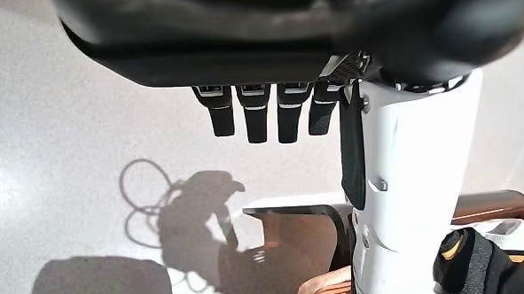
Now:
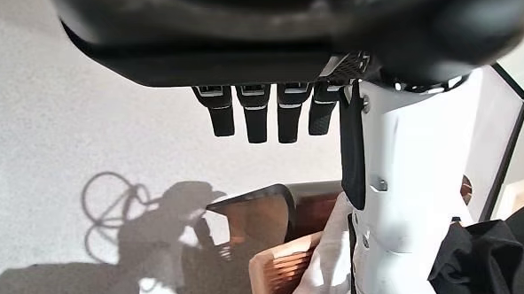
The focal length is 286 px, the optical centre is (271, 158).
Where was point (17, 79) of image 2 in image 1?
[70, 81]
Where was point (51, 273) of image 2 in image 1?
[100, 267]
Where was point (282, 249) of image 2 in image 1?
[331, 277]
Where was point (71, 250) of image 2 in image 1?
[117, 246]
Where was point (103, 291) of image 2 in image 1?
[145, 288]
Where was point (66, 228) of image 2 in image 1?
[113, 225]
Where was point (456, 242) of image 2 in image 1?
out of view
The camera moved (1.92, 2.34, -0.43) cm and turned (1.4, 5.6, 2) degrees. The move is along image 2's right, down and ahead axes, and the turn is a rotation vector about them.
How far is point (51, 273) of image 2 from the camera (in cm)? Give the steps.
In image 1: (100, 267)
Lens distortion: small
With the camera's turn undone = (100, 267) rotated by (-1.4, -5.6, -2) degrees = (62, 290)
Shift in y = 290 - 273 = 17 px
Pixels from centre = 290 - 158 = 132 px
Depth = (focal length * move down - pixels from centre * move ahead) / shift = (286 * 2.34 - 132 * (-0.43)) / 17 = (669.24 - (-56.76)) / 17 = 726 / 17 = 42.7 cm
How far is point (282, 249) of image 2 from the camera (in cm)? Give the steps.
In image 1: (331, 277)
Lens distortion: small
With the camera's turn undone = (331, 277) rotated by (-1.4, -5.6, -2) degrees = (307, 282)
Shift in y = 282 - 249 = 33 px
Pixels from centre = 282 - 158 = 124 px
Depth = (focal length * move down - pixels from centre * move ahead) / shift = (286 * 2.34 - 124 * (-0.43)) / 33 = (669.24 - (-53.32)) / 33 = 722.56 / 33 = 21.9 cm
